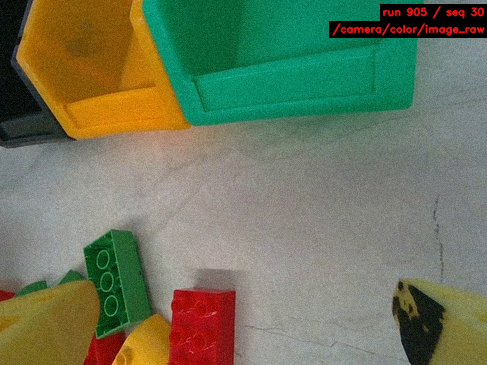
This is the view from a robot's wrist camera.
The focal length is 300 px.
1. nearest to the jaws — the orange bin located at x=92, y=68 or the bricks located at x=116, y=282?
closer: the bricks
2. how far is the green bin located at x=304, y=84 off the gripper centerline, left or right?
Close to 3 cm right.
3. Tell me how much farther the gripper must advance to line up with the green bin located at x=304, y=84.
The green bin located at x=304, y=84: 8 cm.
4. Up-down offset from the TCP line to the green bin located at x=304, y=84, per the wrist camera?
About 5 cm up.
